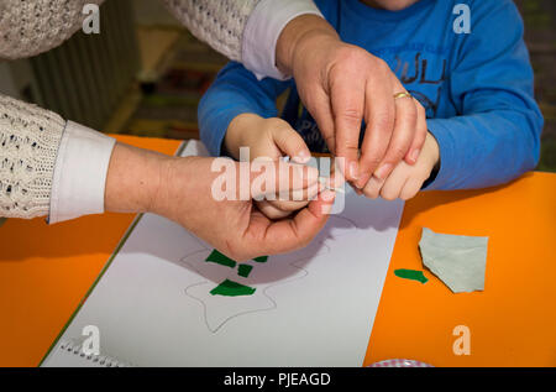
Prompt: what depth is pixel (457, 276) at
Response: 75.4cm

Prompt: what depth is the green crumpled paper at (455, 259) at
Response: 77.2cm

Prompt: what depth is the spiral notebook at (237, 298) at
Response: 74.8cm

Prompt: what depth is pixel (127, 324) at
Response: 72.5cm

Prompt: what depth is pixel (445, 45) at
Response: 93.7cm

